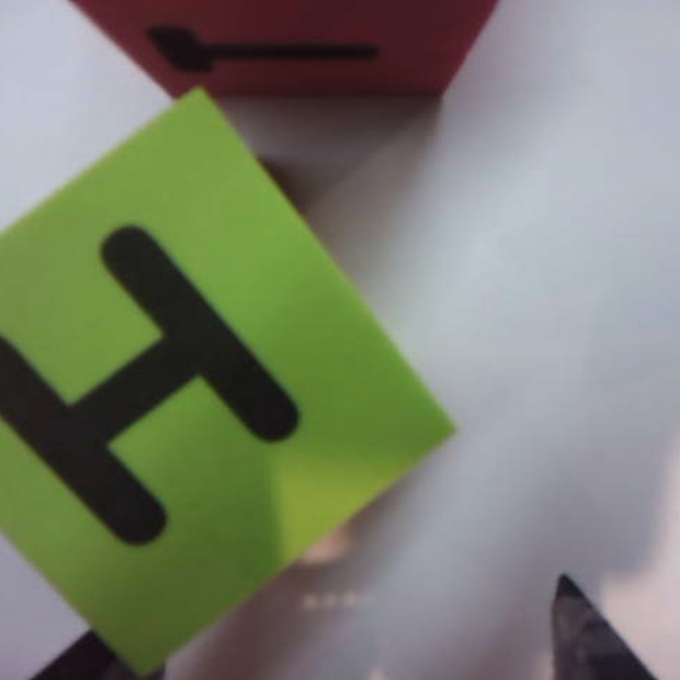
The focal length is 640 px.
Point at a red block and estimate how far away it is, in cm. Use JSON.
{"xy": [221, 46], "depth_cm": 8.8}
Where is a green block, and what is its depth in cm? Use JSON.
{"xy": [244, 495], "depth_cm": 7.6}
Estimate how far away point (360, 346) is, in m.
0.07
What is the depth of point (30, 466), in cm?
7.2
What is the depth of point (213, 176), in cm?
7.0
